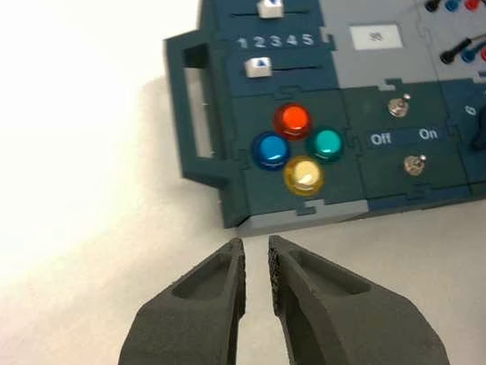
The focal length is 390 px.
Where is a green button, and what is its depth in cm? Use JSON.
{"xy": [326, 144], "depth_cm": 31.5}
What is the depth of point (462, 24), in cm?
37.7
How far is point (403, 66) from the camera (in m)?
0.35
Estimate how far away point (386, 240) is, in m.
0.40
